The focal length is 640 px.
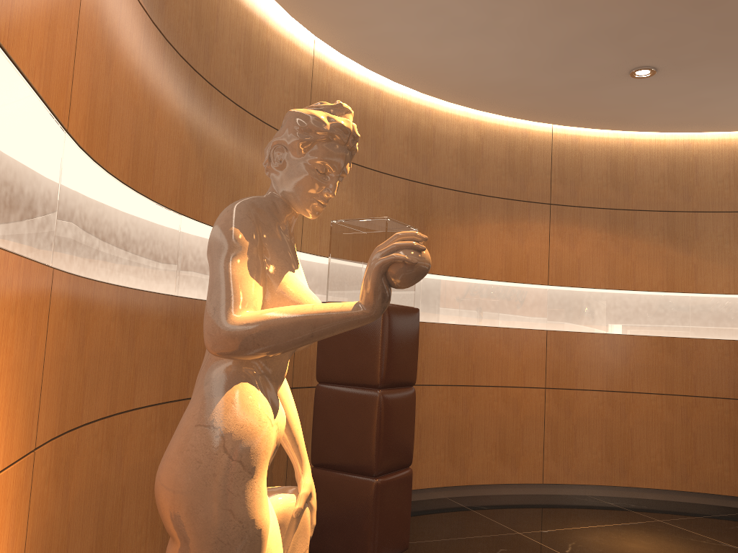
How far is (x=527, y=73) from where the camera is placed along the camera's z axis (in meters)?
4.75

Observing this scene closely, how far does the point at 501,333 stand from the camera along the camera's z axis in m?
5.60

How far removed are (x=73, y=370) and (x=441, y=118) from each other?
4.06 metres

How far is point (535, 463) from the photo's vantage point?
5.60m

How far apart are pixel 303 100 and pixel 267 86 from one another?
413mm

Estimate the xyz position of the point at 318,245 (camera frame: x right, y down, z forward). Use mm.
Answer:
(-353, -216, 4508)

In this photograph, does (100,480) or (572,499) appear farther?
(572,499)

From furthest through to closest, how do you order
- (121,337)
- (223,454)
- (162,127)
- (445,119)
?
(445,119) > (162,127) > (121,337) > (223,454)

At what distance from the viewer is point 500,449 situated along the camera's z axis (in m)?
5.52

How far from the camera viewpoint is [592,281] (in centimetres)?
583

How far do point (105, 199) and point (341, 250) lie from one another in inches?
67.1

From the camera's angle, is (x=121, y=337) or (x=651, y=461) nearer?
(x=121, y=337)

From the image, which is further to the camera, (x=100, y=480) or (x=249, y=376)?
(x=100, y=480)

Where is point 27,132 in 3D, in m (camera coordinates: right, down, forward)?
(-0.82, -0.35, 1.53)

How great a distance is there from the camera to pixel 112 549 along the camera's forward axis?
8.53 feet

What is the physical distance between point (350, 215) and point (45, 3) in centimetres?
328

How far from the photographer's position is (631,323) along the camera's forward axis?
19.0ft

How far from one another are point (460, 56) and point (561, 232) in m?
2.07

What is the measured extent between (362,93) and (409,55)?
1.70 feet

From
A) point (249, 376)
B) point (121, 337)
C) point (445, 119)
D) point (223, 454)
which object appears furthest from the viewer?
point (445, 119)

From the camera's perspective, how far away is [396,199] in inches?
202

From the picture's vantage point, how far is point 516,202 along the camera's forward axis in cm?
575

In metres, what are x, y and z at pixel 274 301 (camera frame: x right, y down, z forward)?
(-0.19, 0.05, 1.31)
